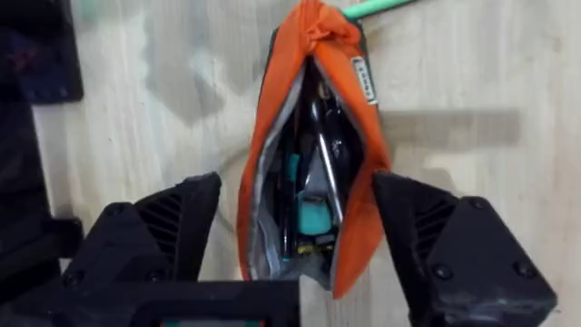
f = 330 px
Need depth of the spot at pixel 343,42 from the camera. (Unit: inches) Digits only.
8.6
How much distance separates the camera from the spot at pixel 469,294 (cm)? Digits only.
10.1
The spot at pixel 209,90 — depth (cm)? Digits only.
31.8
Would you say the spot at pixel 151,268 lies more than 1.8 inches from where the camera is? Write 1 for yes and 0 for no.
1
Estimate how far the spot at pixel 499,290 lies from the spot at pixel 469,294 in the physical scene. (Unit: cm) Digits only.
0.9
